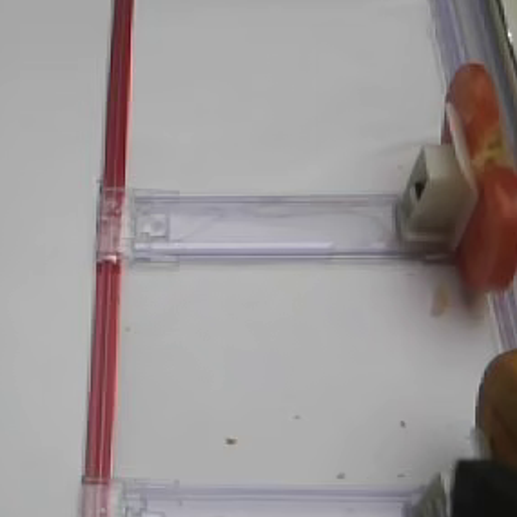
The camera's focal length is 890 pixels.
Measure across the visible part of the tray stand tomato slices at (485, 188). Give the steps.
Real size ≈ 9.3 cm
Opposite edges: (473, 63), (496, 289)
Size in the image = sqrt((496 - 473)^2 + (289 - 63)^2) = 227 px
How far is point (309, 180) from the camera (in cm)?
40.5
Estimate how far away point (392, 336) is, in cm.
36.3
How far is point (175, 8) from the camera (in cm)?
46.6
